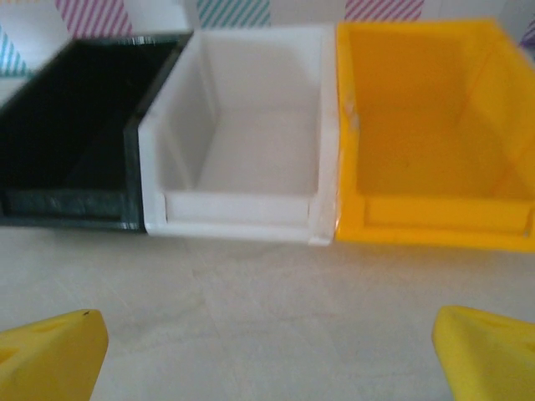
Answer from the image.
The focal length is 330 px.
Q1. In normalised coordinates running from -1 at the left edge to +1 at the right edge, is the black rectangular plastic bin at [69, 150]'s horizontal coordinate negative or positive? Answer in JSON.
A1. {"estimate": "negative"}

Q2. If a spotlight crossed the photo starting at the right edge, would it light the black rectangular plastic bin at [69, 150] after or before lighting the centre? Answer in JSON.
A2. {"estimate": "after"}

